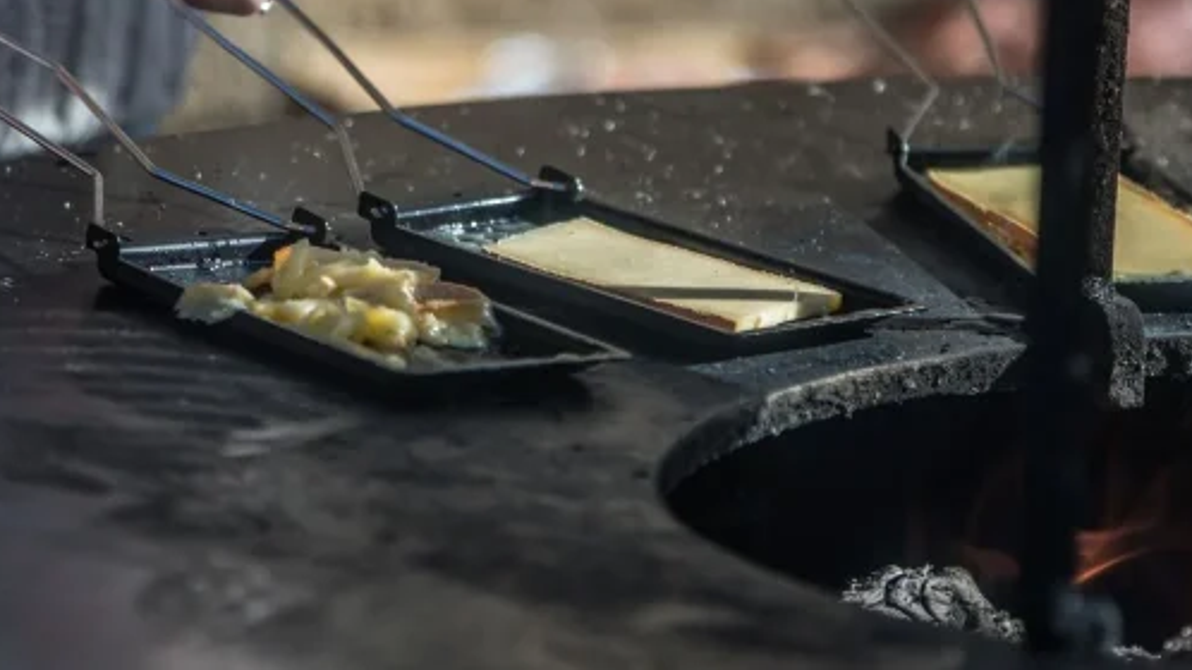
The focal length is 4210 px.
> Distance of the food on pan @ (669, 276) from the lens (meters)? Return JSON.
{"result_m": 1.43}
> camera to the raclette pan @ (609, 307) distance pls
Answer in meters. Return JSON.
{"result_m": 1.41}
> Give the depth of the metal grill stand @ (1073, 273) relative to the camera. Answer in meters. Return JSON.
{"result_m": 1.26}
